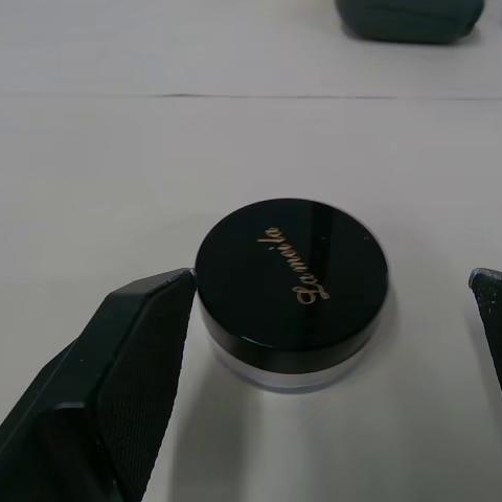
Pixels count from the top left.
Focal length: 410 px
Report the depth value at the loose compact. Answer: 3.7 in
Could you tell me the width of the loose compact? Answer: 1.9 in
